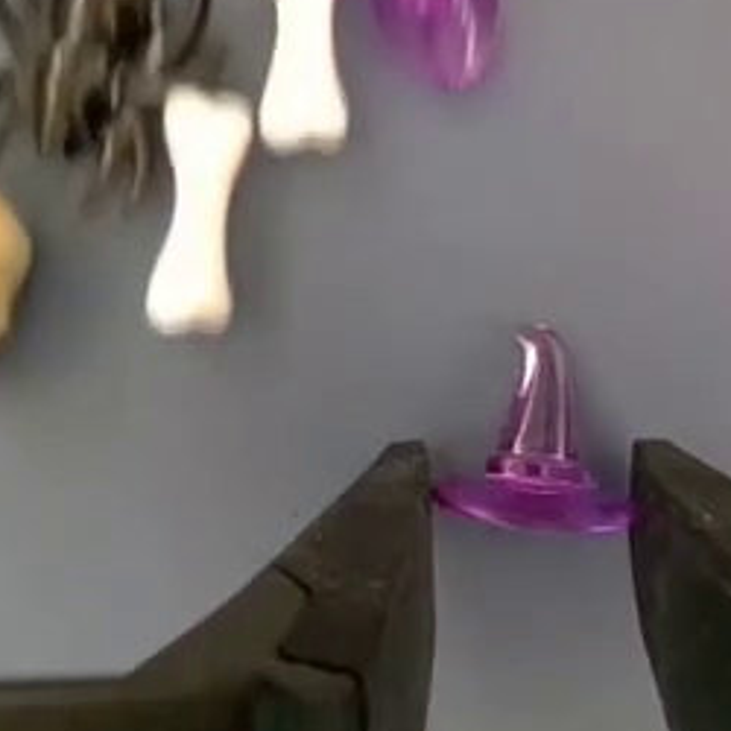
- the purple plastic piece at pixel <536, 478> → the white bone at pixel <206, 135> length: 51mm.
